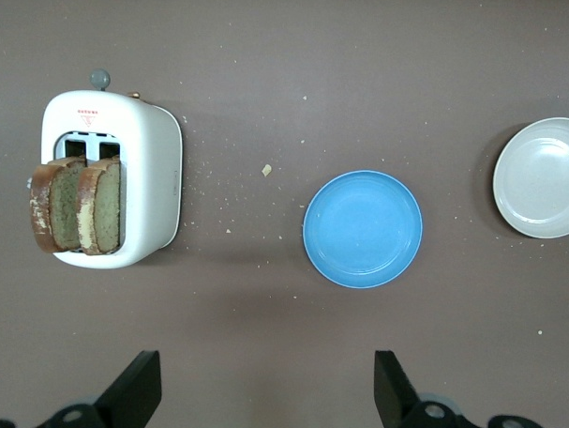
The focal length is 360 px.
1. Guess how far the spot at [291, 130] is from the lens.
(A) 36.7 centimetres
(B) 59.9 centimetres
B
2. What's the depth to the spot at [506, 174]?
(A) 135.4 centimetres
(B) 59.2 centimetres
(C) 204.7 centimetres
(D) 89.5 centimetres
B
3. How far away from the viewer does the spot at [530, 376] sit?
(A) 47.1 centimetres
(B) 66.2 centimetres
B
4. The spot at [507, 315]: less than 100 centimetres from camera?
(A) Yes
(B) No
A
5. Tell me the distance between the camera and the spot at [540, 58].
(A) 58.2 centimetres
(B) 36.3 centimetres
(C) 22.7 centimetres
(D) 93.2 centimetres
A
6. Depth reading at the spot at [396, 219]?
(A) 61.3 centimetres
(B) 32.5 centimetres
A
